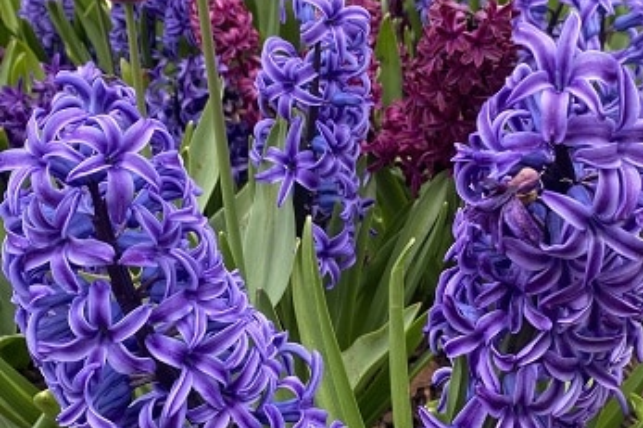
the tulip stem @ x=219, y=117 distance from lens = 53.6 cm
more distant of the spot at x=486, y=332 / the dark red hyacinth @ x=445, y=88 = The dark red hyacinth @ x=445, y=88
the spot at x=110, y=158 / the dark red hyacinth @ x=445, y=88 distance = 21.1 cm
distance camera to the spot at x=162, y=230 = 44.5 cm
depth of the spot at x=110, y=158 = 43.9 cm
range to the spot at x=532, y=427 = 46.1 cm
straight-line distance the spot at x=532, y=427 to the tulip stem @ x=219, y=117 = 17.0 cm
